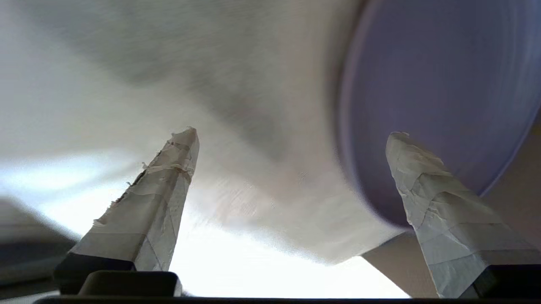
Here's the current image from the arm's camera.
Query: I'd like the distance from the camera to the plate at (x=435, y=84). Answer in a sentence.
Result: The camera is separated from the plate at (x=435, y=84) by 0.180 metres.
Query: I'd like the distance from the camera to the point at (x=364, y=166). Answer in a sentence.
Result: The camera is separated from the point at (x=364, y=166) by 0.177 metres.
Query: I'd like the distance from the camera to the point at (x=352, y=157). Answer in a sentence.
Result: The camera is separated from the point at (x=352, y=157) by 0.166 metres.
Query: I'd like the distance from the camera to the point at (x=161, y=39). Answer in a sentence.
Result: The camera is separated from the point at (x=161, y=39) by 0.120 metres.
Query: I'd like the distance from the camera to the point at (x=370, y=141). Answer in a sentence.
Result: The camera is separated from the point at (x=370, y=141) by 0.173 metres.
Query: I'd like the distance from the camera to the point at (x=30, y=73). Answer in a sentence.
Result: The camera is separated from the point at (x=30, y=73) by 0.114 metres.
